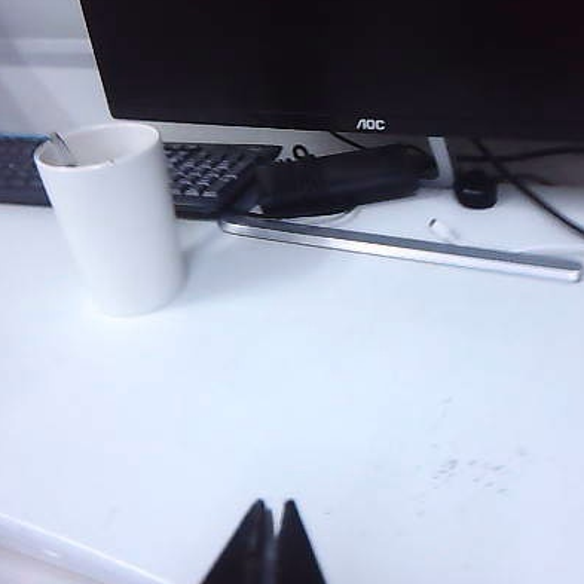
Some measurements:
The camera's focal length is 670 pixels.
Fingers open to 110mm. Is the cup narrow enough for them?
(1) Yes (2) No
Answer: 1
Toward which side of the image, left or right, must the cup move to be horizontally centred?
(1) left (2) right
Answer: 2
